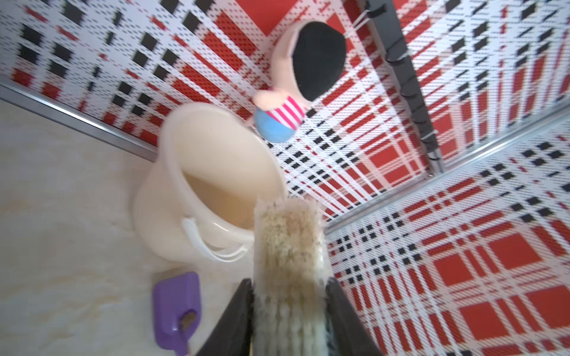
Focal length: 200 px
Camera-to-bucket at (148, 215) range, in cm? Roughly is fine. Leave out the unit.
29
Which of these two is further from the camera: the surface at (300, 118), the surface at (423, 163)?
surface at (423, 163)
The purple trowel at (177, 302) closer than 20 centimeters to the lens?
no
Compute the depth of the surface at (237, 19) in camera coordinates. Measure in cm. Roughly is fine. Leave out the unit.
30
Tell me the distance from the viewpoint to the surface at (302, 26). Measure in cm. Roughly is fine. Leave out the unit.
25
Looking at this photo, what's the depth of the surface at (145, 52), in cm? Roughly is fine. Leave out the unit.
32
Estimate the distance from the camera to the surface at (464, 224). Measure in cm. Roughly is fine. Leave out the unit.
59
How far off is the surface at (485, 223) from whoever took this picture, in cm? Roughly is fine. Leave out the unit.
56
